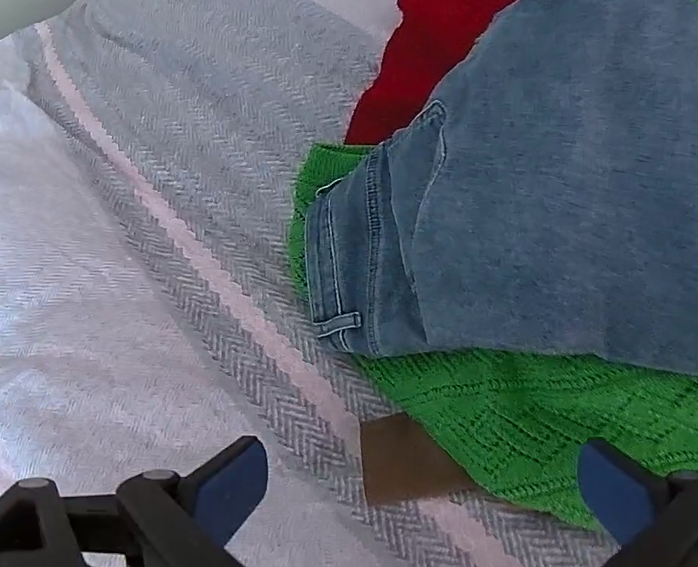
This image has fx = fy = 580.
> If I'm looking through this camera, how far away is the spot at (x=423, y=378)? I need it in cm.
40.1 centimetres
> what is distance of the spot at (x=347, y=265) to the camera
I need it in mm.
460 millimetres
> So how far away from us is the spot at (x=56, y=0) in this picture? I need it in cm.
154.3 centimetres
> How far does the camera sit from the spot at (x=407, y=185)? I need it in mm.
392 millimetres
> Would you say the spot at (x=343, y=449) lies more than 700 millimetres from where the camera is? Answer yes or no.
no
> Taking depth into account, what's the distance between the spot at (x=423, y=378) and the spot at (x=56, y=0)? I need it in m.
1.845 metres
